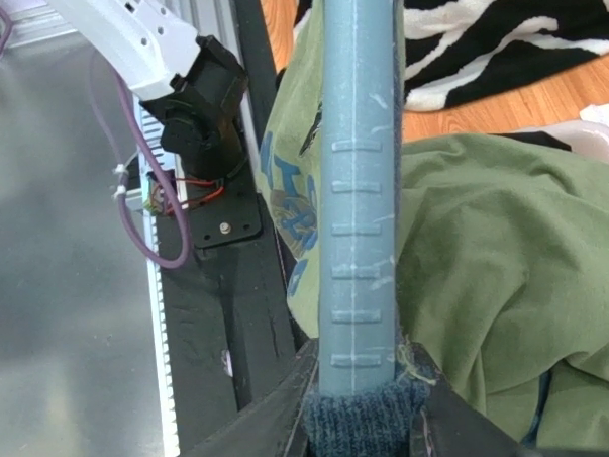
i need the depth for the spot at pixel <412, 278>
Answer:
~39.5 cm
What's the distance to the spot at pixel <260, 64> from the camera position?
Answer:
~78.4 cm
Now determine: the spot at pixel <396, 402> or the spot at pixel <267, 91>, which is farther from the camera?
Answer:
the spot at pixel <267, 91>
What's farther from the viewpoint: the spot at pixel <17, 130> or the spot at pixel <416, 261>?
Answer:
the spot at pixel <17, 130>
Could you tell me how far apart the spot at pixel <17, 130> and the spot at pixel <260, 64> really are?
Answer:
~28.8 cm
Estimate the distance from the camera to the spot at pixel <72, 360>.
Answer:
~62.3 cm
